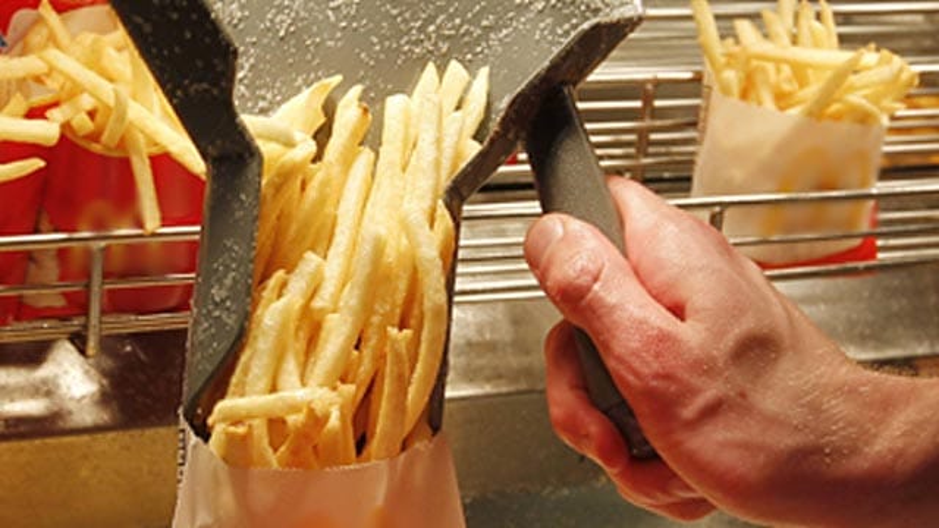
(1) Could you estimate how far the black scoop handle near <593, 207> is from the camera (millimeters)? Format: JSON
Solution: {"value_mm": 812}
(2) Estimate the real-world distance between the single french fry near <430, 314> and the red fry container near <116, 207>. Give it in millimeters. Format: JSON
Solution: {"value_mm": 224}
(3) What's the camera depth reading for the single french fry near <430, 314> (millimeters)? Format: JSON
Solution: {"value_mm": 792}
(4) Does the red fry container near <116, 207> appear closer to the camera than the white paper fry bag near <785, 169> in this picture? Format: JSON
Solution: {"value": true}
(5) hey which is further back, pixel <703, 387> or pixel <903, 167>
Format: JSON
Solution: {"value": "pixel <903, 167>"}
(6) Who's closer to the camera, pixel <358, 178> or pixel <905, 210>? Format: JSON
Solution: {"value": "pixel <358, 178>"}
